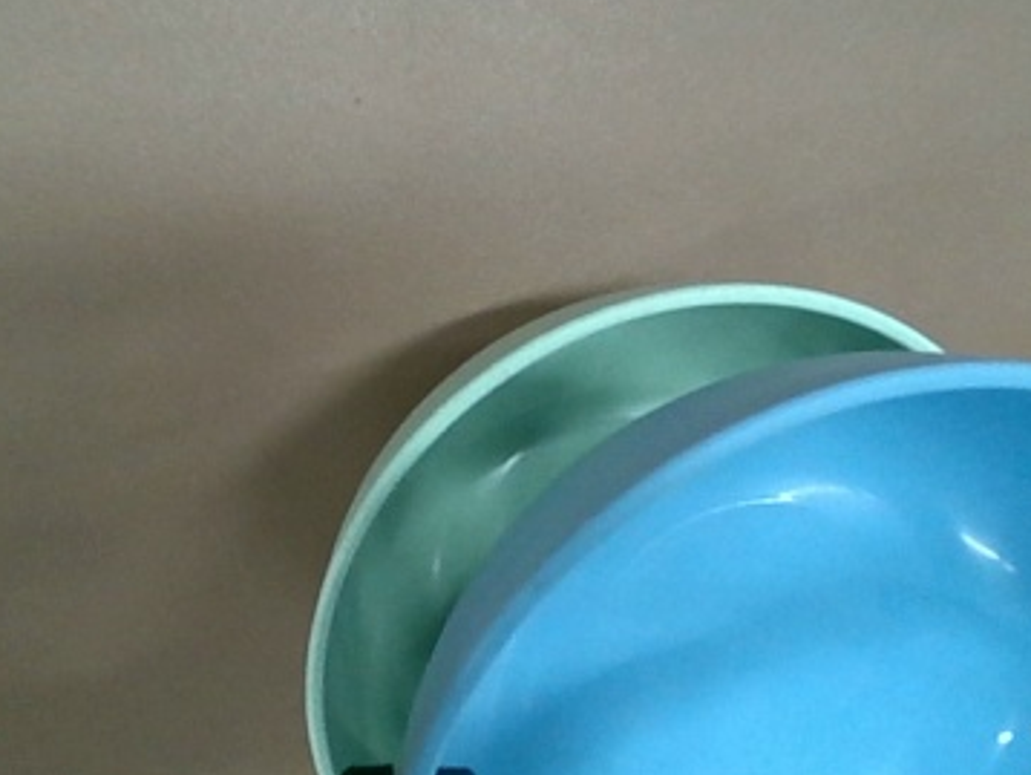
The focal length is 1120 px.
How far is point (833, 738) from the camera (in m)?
0.174
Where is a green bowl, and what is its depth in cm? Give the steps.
Position in the image: (594, 367)
Edge pixels: (311, 651), (791, 288)
Size in pixels = sqrt((791 - 311)^2 + (651 - 288)^2) = 602 px
Real size ≈ 9.8 cm
Distance from the camera = focal length * real size / size in pixels = 1120 * 9.8 / 602 = 18.2 cm
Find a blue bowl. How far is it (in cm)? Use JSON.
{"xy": [914, 672], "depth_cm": 17.0}
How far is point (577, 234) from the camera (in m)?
0.223
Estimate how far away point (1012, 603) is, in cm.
16.4
